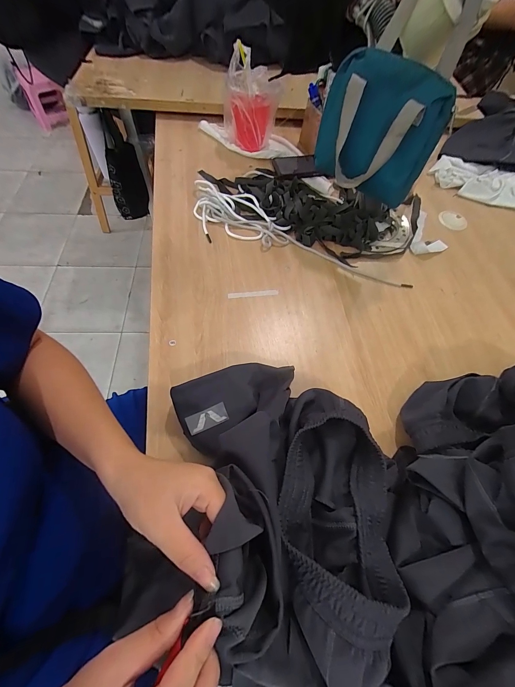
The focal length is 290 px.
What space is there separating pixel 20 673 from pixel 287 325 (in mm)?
507

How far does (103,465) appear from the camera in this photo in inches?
9.80

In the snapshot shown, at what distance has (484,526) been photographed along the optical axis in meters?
0.30

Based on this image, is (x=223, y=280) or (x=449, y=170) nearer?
(x=223, y=280)

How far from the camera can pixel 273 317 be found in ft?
1.77

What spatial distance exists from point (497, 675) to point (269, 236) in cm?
65.6

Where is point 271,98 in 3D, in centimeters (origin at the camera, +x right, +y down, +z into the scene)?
(3.3, -58.4, 69.0)

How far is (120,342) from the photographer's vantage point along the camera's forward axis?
1349 millimetres

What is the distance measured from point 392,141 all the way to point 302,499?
0.52 meters

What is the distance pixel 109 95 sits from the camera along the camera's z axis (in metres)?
0.79

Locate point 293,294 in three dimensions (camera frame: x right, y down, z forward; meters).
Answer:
(0.069, -0.095, 0.563)

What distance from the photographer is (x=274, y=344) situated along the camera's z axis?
512 millimetres

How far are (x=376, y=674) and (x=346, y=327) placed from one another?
0.43 metres

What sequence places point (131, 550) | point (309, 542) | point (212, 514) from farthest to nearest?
point (131, 550), point (309, 542), point (212, 514)

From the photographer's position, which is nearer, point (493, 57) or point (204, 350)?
point (204, 350)

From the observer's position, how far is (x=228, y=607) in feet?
0.66

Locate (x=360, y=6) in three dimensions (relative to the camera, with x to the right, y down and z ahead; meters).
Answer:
(0.161, -0.526, 0.451)

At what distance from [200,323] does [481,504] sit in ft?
1.50

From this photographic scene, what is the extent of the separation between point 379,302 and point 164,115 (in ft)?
2.62

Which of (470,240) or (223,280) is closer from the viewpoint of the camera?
(223,280)

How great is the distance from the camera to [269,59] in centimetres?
88.0

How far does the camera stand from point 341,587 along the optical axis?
25.7 cm

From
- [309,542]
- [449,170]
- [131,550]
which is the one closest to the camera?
[309,542]
